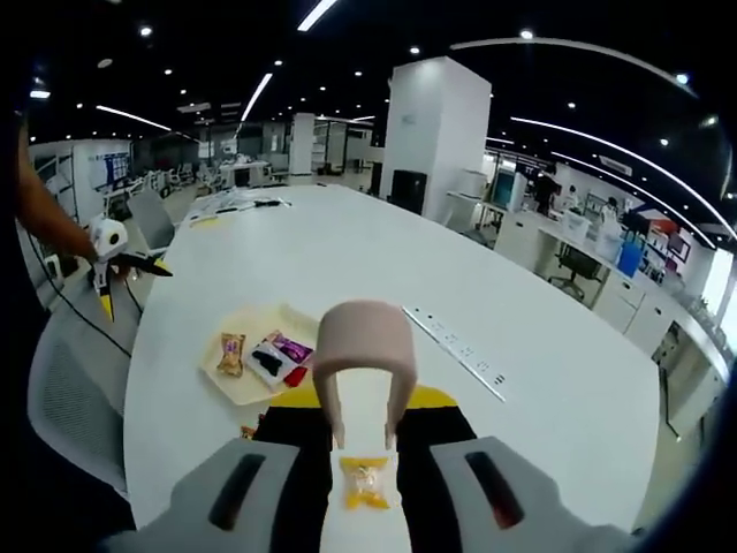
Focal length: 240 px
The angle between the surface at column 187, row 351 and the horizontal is 0°.
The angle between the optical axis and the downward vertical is 61°.
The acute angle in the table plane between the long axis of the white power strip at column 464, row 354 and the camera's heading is 36°.
